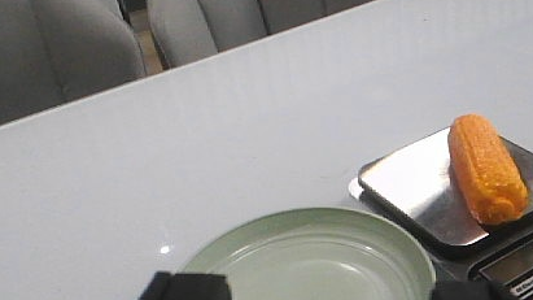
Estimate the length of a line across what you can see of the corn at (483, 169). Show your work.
True size ≈ 4.5 cm
Edges: (457, 181), (512, 157)
Size in the image = √((512 - 457)² + (181 - 157)²) = 60 px
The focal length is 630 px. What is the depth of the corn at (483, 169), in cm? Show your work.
Depth = focal length × true size / size in the image = 630 × 4.5 / 60 = 47.2 cm
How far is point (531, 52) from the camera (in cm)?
80.6
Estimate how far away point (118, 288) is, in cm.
52.8
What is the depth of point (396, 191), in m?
0.525
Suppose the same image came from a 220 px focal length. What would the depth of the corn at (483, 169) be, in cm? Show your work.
Depth = focal length × true size / size in the image = 220 × 4.5 / 60 = 16.5 cm
